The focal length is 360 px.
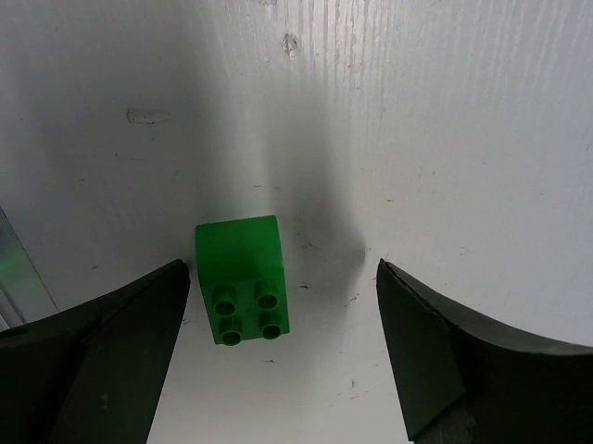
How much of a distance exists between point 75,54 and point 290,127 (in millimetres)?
69

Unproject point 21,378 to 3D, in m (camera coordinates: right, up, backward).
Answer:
(-0.045, -0.025, -0.059)

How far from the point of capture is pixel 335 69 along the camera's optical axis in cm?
12.0

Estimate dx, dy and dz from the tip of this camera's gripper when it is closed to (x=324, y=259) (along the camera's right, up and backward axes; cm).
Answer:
(1.9, 0.2, -1.1)

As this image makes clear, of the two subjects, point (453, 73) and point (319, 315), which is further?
point (319, 315)

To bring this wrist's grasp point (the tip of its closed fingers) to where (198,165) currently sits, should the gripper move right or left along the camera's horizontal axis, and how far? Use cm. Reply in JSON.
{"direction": "left", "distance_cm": 2.9}

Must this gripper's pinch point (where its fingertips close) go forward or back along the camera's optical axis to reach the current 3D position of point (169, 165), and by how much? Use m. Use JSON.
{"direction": "back", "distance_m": 0.021}

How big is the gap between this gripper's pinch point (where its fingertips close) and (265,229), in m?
0.019

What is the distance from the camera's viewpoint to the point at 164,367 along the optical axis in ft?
0.403

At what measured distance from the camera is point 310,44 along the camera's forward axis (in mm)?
115

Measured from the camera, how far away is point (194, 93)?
0.117 metres

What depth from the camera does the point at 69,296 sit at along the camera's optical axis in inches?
5.92

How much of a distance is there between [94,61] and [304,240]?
0.316ft

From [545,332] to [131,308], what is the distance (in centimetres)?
23.0

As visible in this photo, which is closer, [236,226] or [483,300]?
[236,226]

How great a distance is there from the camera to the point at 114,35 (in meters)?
0.105

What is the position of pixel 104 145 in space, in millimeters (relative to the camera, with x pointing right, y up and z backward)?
(-65, 28, -121)

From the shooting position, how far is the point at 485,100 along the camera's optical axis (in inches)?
5.26

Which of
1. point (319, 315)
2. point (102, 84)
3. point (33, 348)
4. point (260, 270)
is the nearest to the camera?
point (33, 348)

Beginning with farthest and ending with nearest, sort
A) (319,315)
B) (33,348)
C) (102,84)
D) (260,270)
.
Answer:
(319,315) → (260,270) → (102,84) → (33,348)

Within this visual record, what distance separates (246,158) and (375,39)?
2.30 inches

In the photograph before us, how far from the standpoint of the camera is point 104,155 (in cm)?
12.3

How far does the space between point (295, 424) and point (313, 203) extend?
153 millimetres

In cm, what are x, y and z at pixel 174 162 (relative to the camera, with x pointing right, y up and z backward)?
(-4.3, 2.3, -12.8)

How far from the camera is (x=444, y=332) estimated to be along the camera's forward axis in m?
0.081

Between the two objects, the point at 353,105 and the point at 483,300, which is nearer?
the point at 353,105

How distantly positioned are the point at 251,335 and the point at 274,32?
11.2 cm
